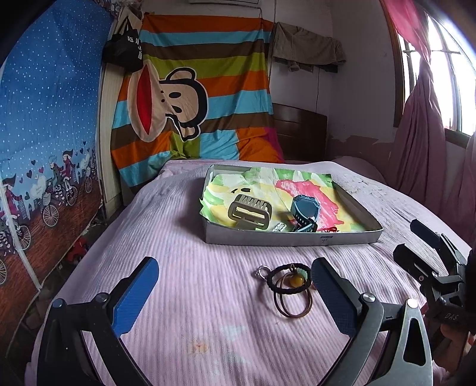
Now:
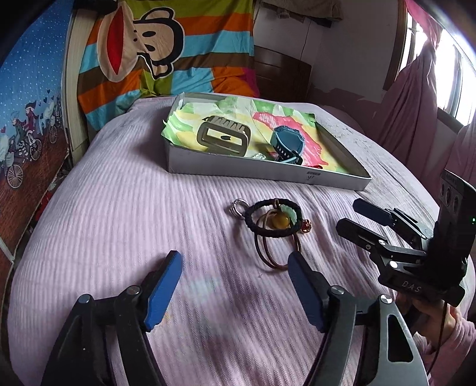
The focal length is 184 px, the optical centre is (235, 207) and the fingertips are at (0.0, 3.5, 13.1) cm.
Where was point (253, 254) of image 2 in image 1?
[272, 307]
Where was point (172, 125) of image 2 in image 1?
[207, 201]
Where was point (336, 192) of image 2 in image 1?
[348, 249]
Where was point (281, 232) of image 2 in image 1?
[293, 291]
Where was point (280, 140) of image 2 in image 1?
[299, 209]
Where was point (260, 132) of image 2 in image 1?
[282, 201]
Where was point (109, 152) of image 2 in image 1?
[155, 222]
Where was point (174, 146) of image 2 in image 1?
[210, 223]
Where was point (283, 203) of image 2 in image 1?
[298, 267]
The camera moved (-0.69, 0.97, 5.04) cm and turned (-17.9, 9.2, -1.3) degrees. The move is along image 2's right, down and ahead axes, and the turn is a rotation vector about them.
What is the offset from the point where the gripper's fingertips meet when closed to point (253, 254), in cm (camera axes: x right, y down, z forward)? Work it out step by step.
Match in image 1: (272, 307)
Lens distortion: too large to triangulate
Estimated depth ~ 14.2 cm
Right of the camera ~ 1.4 cm
Down from the camera ~ 3.8 cm
Offset = (right, down, depth) - fingertips = (1.4, 3.8, 14.2) - (0.0, 3.5, 13.1) = (1.4, 0.3, 1.1) cm
Between the fingers? maybe
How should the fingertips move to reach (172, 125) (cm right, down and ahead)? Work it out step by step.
Match in image 1: (207, 201)
Lens distortion: too large to triangulate
Estimated depth ~ 22.6 cm
Right of the camera ~ -8.6 cm
Down from the camera ~ -11.3 cm
Offset = (right, down, depth) - fingertips = (-8.6, -11.3, 22.6) - (0.0, 3.5, 13.1) = (-8.6, -14.8, 9.5) cm
Between the fingers? no
